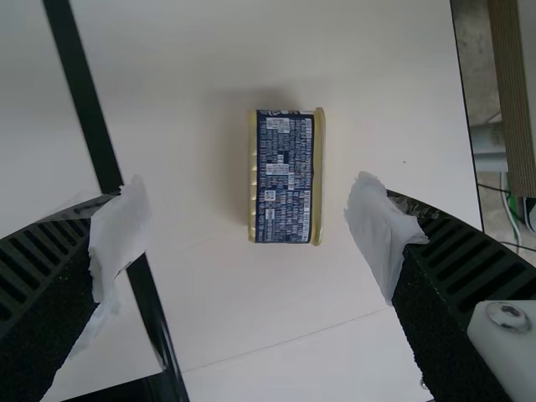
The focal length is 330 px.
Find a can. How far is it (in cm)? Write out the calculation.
Pixel: (285, 177)
Edges: (285, 243), (286, 110)
Size in pixels = √((286 - 285)² + (243 - 110)²) = 133 px
Real size ≈ 8.8 cm
Depth = focal length × real size / size in pixels = 330 × 8.8 / 133 = 21.8 cm
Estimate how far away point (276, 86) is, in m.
0.27
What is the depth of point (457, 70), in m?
0.29
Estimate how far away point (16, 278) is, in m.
0.07
